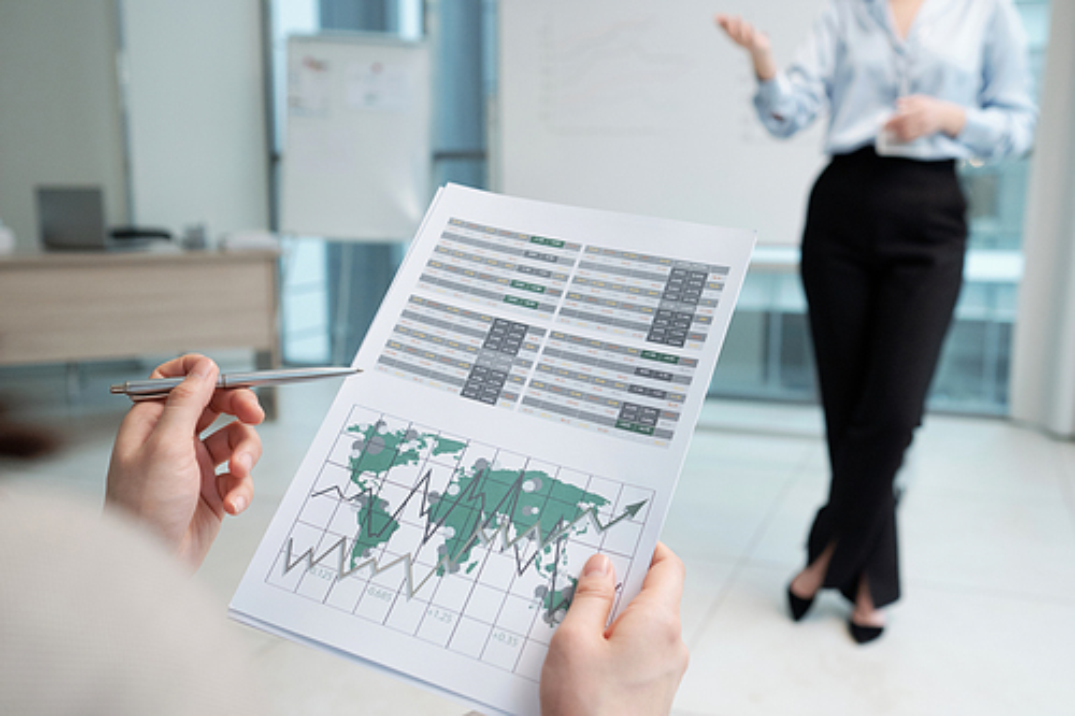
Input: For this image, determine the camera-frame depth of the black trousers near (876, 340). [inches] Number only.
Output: 108
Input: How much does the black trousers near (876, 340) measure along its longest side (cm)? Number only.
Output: 98
